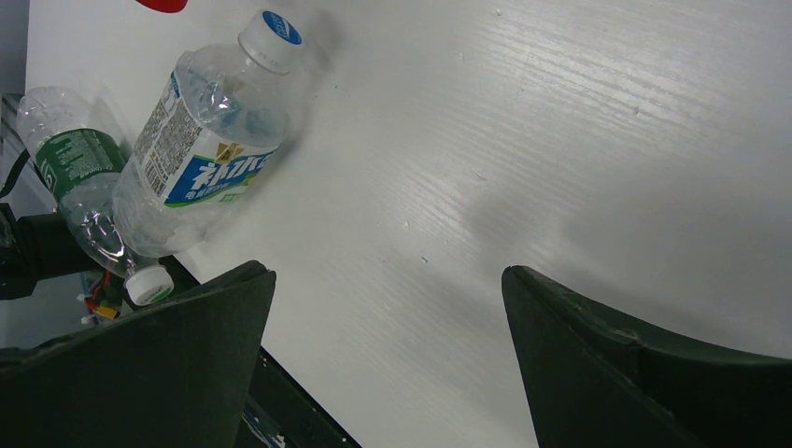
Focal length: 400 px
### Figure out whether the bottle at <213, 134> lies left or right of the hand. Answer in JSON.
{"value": "left"}

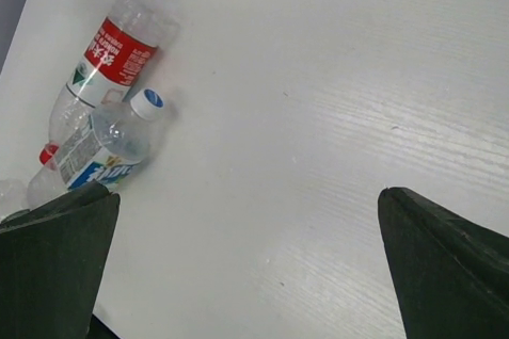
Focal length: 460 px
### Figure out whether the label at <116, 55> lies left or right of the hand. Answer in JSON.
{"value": "left"}

